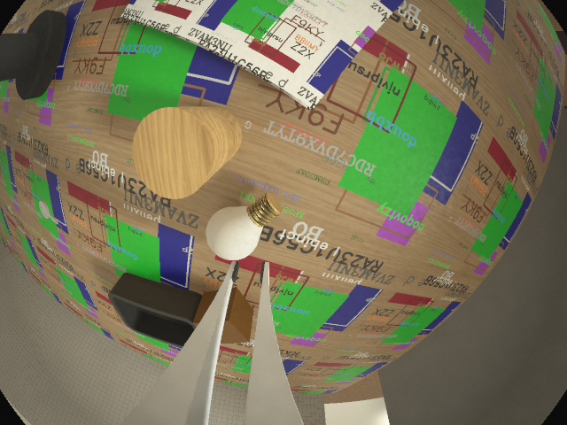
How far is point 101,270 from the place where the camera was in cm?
16.7

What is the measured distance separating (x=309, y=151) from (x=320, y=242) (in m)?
0.062

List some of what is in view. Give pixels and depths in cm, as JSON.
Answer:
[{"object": "tray", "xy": [159, 303], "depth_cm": 14.6}, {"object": "cube", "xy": [234, 317], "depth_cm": 14.1}, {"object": "bulb", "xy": [240, 227], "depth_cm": 10.5}, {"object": "cylinder", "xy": [183, 148], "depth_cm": 6.2}]

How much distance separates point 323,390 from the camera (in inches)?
13.12

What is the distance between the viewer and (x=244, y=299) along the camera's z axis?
0.547 feet

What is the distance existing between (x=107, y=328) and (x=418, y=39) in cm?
55.3

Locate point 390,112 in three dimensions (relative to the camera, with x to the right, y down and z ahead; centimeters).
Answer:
(6.1, -5.8, 9.9)

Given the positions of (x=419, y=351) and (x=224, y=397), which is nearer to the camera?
(x=224, y=397)

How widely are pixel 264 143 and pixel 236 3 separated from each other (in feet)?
0.259

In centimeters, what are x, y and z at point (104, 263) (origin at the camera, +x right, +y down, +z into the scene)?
(-19.3, 5.5, 16.0)

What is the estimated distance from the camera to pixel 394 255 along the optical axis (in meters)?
0.147

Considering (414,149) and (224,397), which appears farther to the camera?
(224,397)

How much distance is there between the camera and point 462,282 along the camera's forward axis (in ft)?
0.558

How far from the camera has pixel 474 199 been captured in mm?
123

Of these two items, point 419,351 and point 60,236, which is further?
point 419,351

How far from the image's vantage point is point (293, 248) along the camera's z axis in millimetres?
143

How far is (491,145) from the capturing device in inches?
3.95

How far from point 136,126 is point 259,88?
8.2 centimetres
